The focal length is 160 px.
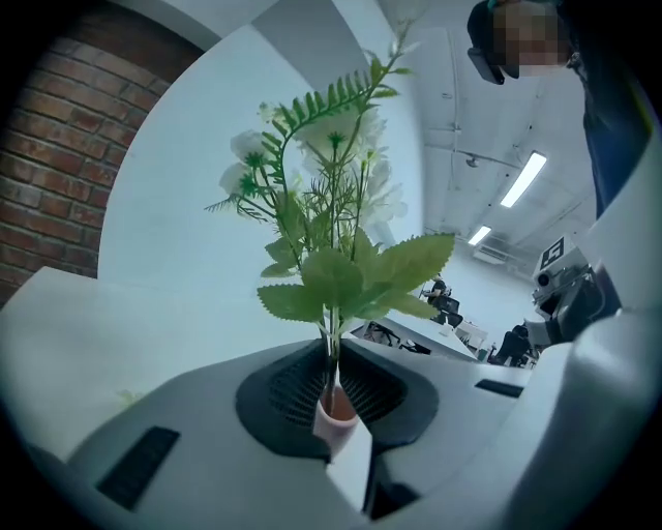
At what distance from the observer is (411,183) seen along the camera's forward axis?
165.5cm

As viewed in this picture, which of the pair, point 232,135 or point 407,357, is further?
point 232,135

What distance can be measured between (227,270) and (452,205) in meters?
4.151

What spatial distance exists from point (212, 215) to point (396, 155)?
1.396 metres

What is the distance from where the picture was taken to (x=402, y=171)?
1325mm

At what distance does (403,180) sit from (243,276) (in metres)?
1.678

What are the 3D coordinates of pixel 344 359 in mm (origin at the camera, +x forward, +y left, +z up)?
(92, -8, -62)

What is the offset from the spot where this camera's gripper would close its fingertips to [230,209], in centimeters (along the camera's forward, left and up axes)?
(22.8, 26.5, 19.3)

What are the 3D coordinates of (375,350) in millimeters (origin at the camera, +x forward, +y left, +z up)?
(85, -26, -51)

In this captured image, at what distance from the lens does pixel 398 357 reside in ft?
0.245

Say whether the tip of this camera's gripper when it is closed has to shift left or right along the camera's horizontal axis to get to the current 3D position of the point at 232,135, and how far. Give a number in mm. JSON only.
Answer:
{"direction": "left", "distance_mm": 245}

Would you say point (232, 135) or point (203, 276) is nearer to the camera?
point (232, 135)

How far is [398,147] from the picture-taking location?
1082 mm

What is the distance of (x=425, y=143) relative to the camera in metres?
1.745

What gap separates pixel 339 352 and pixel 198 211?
40.3cm

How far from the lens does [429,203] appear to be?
3.233 metres

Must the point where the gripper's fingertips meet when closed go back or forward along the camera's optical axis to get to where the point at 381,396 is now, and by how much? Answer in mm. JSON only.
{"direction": "back", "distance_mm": 49}

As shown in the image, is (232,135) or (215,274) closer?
(232,135)

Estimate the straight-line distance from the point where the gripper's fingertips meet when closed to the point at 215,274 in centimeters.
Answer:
40.8

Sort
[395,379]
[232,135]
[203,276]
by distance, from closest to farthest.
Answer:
[395,379]
[232,135]
[203,276]

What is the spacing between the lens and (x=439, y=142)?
1.604 metres

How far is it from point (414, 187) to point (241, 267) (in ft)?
7.411

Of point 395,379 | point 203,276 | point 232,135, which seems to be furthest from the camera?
point 203,276

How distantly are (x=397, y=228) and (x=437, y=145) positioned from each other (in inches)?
59.39

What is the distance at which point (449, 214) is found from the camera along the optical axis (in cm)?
327.8

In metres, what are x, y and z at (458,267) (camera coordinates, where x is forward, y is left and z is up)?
(4.100, -3.954, -0.077)

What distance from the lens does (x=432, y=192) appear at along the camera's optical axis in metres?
2.792
